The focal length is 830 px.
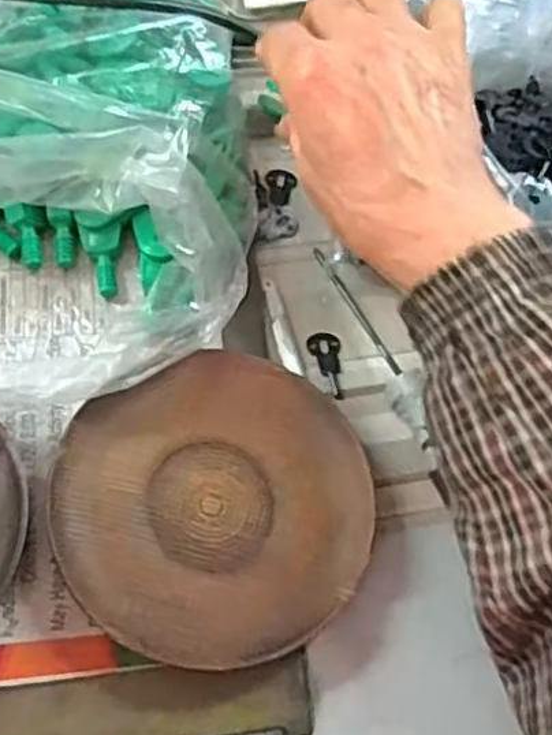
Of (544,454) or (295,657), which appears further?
(295,657)

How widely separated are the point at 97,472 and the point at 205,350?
0.214ft

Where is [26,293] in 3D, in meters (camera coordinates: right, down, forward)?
(-0.106, -0.032, 0.344)

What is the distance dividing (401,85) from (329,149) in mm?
33

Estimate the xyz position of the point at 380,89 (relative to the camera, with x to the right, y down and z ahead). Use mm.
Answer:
(36, -97, 288)

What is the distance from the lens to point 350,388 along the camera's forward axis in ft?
1.135

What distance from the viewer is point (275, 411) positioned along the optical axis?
325 mm

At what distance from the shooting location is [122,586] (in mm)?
284

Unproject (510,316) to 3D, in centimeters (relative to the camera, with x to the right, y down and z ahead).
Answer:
(7.4, -1.6, 26.5)

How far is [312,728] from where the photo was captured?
11.33 inches

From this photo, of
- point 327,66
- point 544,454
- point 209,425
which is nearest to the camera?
point 544,454

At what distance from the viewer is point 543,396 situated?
0.259 m

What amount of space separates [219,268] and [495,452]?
132 millimetres

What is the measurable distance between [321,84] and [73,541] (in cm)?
18.2

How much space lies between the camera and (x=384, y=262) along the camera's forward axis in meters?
0.291

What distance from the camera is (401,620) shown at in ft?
1.010

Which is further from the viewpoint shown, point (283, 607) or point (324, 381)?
point (324, 381)

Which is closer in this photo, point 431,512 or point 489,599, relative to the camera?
point 489,599

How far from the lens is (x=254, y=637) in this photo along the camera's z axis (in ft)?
0.931

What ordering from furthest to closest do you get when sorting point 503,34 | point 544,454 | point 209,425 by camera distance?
point 503,34
point 209,425
point 544,454

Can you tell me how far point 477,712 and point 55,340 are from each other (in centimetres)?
21.3

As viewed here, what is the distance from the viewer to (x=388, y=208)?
0.286 meters

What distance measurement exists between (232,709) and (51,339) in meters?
0.159
